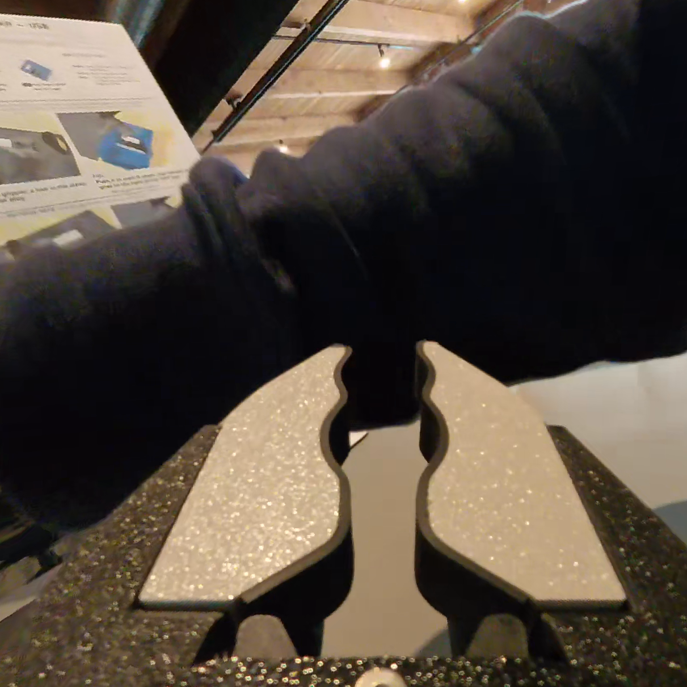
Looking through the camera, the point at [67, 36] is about 0.633 m away.
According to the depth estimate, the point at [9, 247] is 0.509 m from the camera.
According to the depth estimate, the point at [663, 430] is 0.309 m from the camera.
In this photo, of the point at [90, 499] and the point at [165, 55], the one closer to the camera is the point at [90, 499].
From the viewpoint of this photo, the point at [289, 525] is 0.071 m away.
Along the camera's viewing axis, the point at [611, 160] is 0.135 m out.
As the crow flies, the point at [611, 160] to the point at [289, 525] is 0.138 m.
